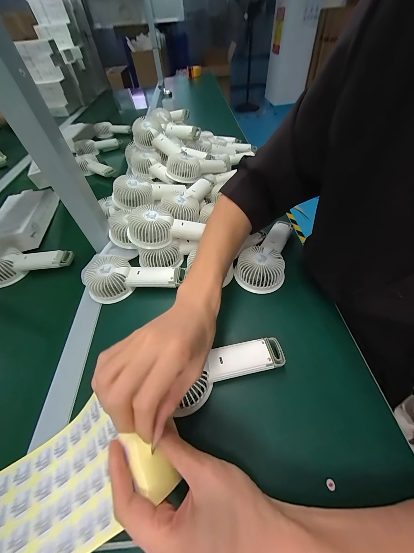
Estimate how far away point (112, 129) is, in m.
0.897
